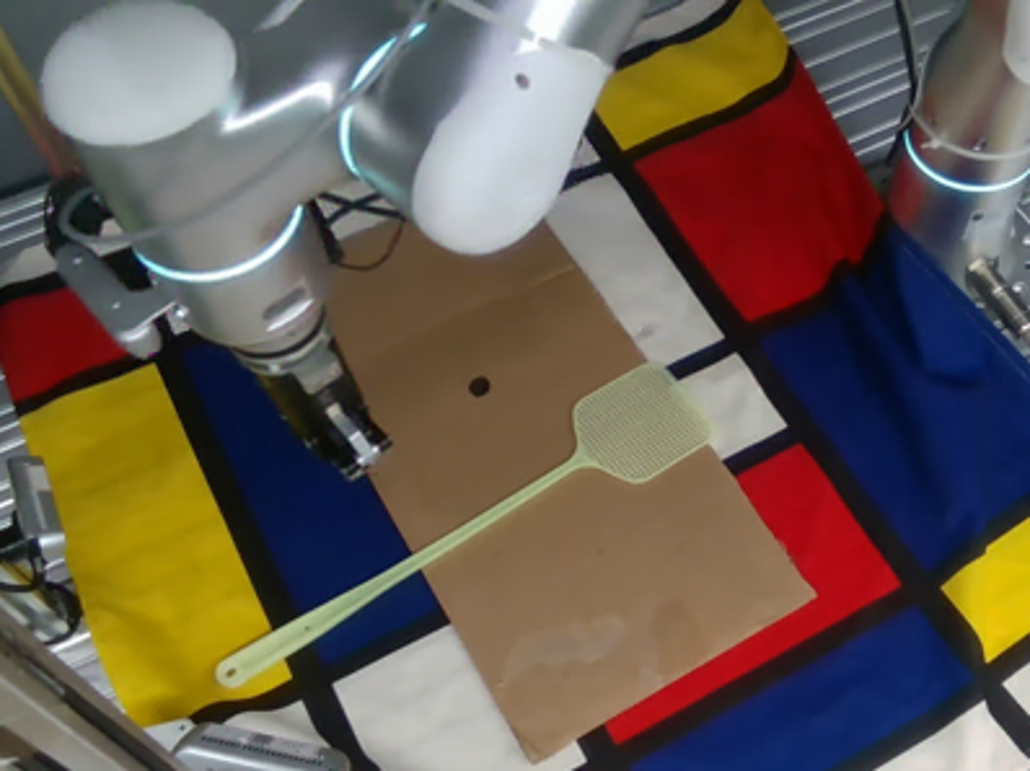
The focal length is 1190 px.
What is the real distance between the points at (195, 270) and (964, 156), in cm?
66.7
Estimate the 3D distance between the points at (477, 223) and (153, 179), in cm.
16.3
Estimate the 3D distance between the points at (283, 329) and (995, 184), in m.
0.654
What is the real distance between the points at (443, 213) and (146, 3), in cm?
16.5
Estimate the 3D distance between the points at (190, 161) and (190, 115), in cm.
2.8
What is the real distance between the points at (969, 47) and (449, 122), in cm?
53.9
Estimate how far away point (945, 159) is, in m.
1.060
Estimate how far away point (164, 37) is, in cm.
55.4
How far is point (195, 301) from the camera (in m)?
0.698
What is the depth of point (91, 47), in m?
0.548
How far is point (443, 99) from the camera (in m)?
0.598
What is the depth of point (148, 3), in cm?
55.8
